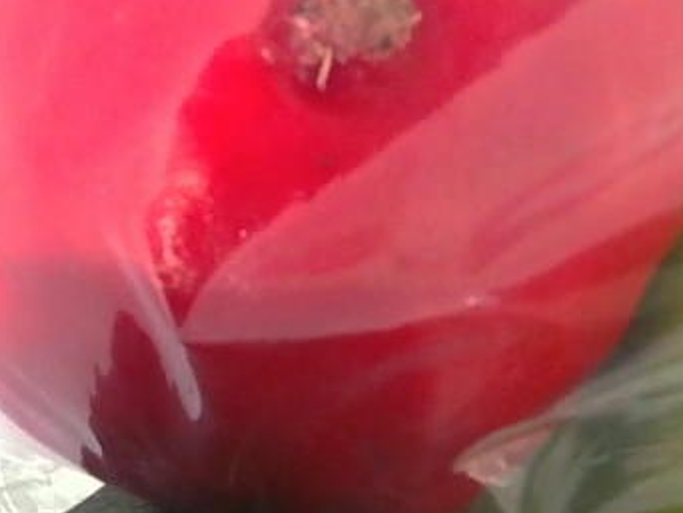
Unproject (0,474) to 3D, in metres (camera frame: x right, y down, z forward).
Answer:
(-0.090, 0.058, 0.197)

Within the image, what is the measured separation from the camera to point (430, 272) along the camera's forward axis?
0.083 m

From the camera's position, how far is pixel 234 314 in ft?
0.266

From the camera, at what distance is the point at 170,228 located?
8.0 centimetres

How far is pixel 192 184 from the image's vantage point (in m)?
0.079

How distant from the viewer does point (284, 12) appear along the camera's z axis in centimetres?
7.9

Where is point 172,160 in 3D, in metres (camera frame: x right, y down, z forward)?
(-0.017, -0.010, 0.079)

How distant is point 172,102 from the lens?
0.259 ft

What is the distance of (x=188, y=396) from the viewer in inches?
3.33

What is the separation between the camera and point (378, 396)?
85 millimetres

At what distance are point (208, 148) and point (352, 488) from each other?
0.043 metres

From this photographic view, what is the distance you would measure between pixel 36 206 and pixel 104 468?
33 millimetres

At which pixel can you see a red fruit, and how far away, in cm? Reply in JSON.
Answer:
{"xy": [318, 216], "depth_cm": 8.0}
